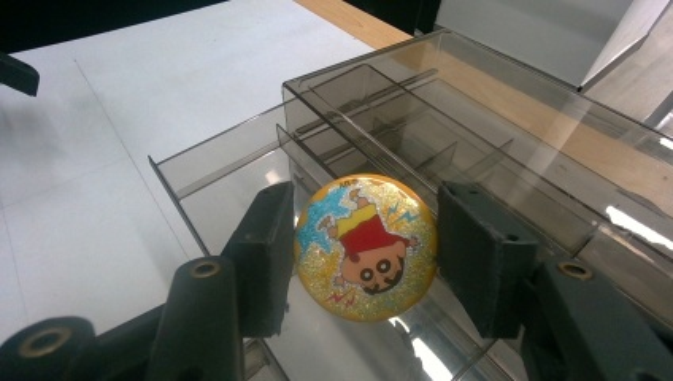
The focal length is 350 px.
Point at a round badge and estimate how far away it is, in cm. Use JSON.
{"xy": [365, 235], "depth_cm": 8.6}
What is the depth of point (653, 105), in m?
1.619
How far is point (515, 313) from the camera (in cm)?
7.2
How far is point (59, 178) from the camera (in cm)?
27.2
